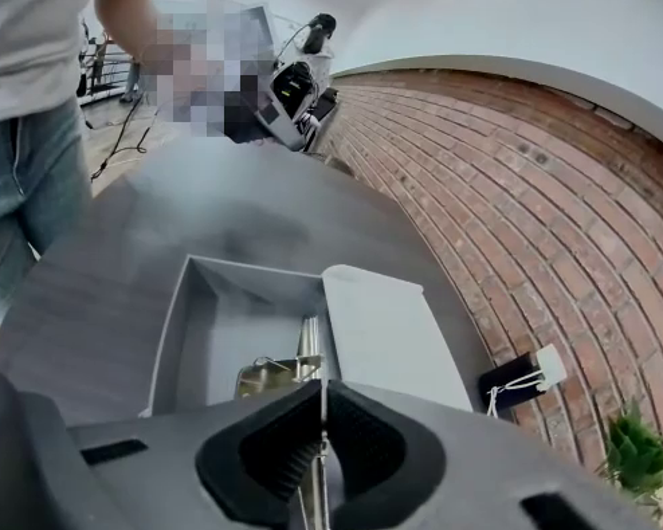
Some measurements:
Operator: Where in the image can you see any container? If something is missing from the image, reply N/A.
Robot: (184, 325)
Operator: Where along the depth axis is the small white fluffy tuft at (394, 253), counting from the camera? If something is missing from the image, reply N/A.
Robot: N/A
